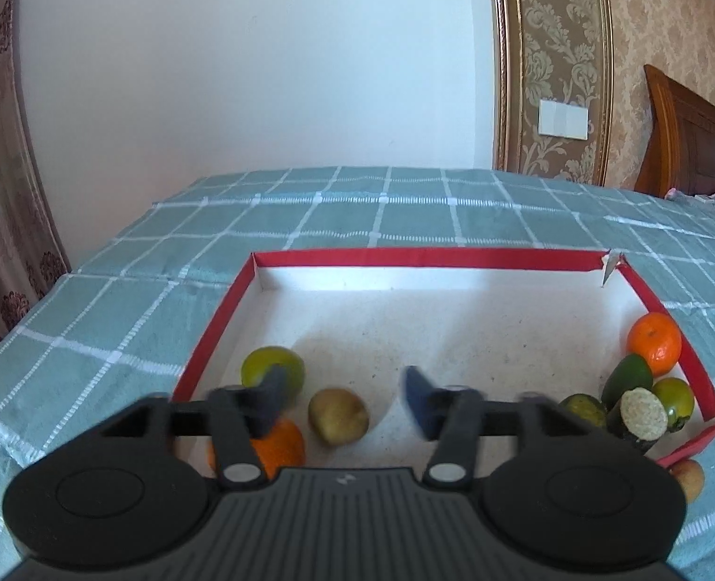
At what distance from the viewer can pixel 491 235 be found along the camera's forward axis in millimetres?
366

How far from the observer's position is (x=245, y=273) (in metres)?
0.257

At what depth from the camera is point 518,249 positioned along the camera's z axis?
262 mm

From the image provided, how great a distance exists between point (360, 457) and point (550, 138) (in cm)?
88.9

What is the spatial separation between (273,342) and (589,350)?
226 millimetres

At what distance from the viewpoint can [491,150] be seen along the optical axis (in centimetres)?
75.2

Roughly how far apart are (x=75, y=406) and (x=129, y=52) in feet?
2.702

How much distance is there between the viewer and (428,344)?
226mm

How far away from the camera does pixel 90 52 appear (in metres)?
0.518

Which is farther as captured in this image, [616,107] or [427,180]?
[616,107]

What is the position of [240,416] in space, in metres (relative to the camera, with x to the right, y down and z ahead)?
(-0.030, 0.032, 0.083)

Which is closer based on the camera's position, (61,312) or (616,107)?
(61,312)

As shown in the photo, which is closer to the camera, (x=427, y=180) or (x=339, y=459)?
(x=339, y=459)

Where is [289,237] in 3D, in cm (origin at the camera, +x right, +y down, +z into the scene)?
(-7.4, -5.9, 37.8)

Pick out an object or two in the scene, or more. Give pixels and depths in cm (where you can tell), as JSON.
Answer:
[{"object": "table", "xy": [402, 215], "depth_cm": 41.4}, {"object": "brown fruit", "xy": [338, 415], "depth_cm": 15.7}, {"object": "red box", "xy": [425, 259], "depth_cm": 26.9}, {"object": "orange", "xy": [282, 443], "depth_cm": 13.4}, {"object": "green fruit", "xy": [273, 366]}]

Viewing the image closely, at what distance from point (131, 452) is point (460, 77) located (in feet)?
2.981

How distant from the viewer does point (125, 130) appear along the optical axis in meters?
0.657

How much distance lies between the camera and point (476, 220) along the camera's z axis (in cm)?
39.8
